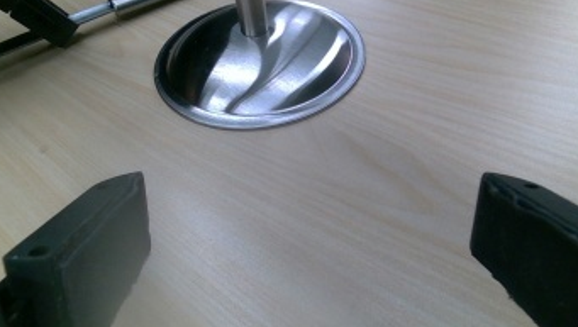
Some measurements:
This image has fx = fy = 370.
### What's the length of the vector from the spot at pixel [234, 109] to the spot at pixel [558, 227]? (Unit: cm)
18

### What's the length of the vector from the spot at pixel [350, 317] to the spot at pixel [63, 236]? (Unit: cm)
12

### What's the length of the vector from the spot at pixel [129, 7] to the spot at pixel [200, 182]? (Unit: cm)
20

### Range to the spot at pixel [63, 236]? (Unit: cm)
6

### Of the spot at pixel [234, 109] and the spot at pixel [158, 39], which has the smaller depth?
spot at pixel [234, 109]

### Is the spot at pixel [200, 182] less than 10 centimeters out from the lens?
No.

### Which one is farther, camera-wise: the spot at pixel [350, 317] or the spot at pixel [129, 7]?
spot at pixel [129, 7]

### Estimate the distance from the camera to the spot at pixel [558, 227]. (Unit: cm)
7

